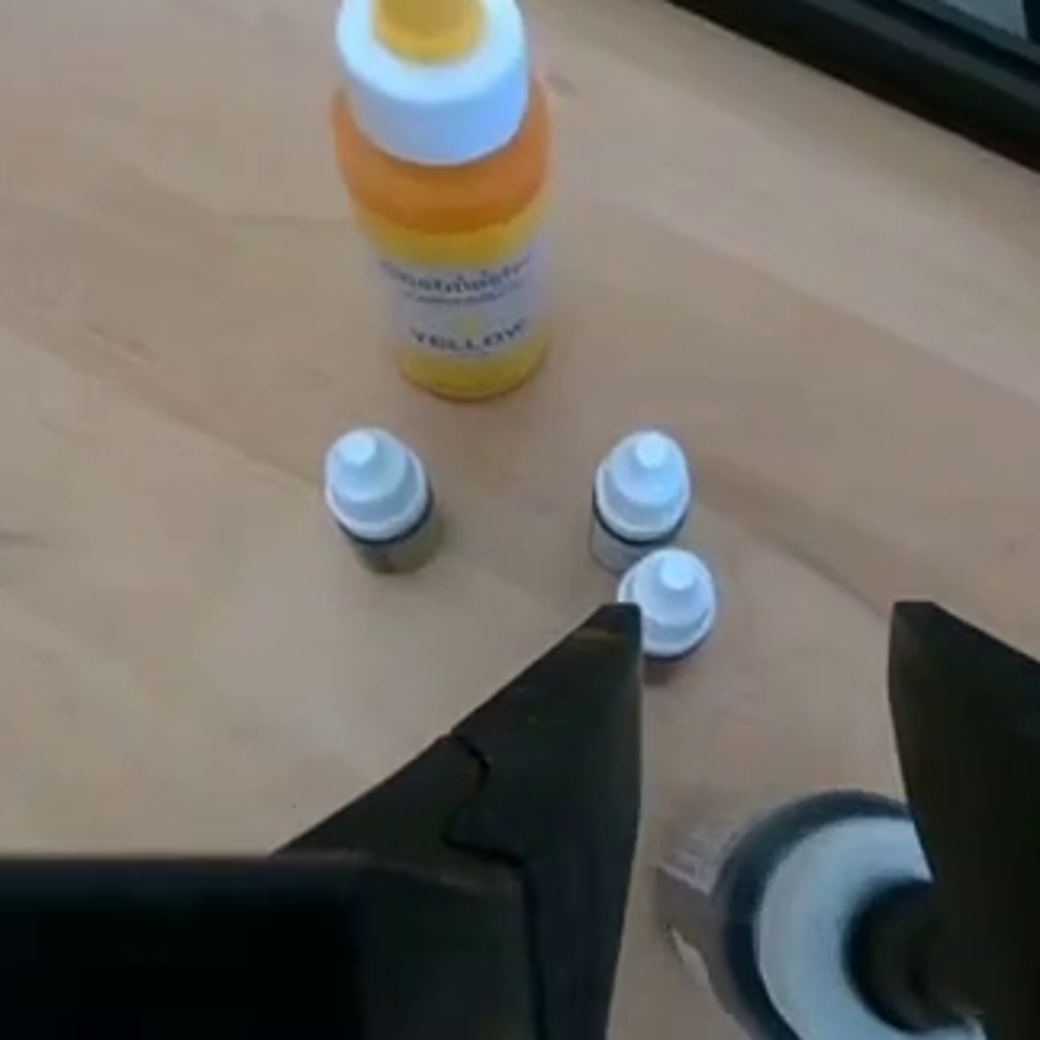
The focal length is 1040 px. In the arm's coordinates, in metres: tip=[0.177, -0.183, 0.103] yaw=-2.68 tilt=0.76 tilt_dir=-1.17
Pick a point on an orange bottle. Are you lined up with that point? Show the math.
Orange bottle: at (442, 181)
Where the gripper would land if lowered vertically: (686, 768)
Error right in the picture ≈ -0.043 m
Error up in the picture ≈ 0.077 m
Picture right, in the arm's axes = (cos(yaw), sin(yaw)) = (cos(-2.68), sin(-2.68)) = (-0.895, -0.445)
Picture up, in the arm's axes = (-sin(yaw), cos(yaw)) = (0.445, -0.895)
Move = error right * picture right + error up * picture up = -0.043 * (-0.895, -0.445) + 0.077 * (0.445, -0.895) = (0.073, -0.050) m
New position = tip + move = (0.177, -0.183) + (0.073, -0.050) = (0.250, -0.233) m
Distance to move = sqrt(0.073^2 + (-0.050)^2) = 0.088 m
Lined up (within 0.02 m)? 0.088 >= 0.02, so no
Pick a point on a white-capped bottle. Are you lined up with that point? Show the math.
White-capped bottle: at (806, 909)
Where the gripper would land if lowered vertically: (686, 768)
Error right in the picture ≈ 0.006 m
Error up in the picture ≈ -0.026 m
Picture right, in the arm's axes = (cos(yaw), sin(yaw)) = (cos(-2.68), sin(-2.68)) = (-0.895, -0.445)
Picture up, in the arm's axes = (-sin(yaw), cos(yaw)) = (0.445, -0.895)
Move = error right * picture right + error up * picture up = 0.006 * (-0.895, -0.445) + (-0.026) * (0.445, -0.895) = (-0.017, 0.021) m
New position = tip + move = (0.177, -0.183) + (-0.017, 0.021) = (0.160, -0.162) m
Distance to move = sqrt((-0.017)^2 + 0.021^2) = 0.027 m
Lined up (within 0.02 m)? 0.027 >= 0.02, so no
